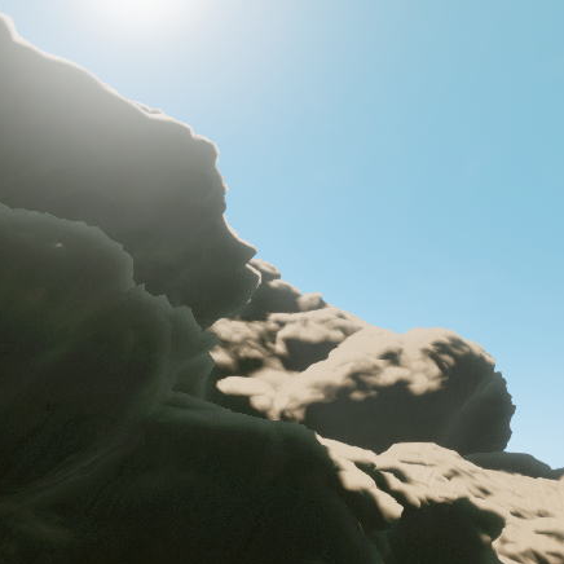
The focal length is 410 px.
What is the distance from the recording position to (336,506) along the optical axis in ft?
66.6

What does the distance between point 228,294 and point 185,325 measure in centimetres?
3028

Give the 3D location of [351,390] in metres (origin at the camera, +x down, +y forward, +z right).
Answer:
(19.46, 77.76, 12.71)

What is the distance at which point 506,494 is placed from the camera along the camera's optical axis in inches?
2134

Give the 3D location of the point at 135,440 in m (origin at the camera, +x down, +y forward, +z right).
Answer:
(7.31, 20.07, -6.86)

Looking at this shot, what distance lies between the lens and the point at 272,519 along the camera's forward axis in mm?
19689

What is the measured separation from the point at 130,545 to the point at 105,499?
2.37 m

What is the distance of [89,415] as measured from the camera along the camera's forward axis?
1581cm

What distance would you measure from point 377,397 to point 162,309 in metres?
62.9

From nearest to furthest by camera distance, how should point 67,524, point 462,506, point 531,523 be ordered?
1. point 67,524
2. point 462,506
3. point 531,523

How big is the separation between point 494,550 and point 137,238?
121 feet

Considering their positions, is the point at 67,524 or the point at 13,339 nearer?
the point at 13,339

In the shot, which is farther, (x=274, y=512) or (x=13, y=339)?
(x=274, y=512)

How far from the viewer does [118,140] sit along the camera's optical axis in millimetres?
34637

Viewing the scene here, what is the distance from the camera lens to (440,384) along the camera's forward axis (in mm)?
75831

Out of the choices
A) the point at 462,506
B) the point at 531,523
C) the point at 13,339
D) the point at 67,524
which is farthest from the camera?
the point at 531,523

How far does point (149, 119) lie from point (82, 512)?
32.4 m

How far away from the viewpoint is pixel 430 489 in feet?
93.1

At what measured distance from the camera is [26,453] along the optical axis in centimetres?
1442

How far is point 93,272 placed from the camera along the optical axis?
1736 centimetres

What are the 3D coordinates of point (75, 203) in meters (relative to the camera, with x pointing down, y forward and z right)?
(-5.90, 30.40, -15.31)

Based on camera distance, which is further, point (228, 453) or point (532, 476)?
point (532, 476)

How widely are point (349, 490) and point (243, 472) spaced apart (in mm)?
6084
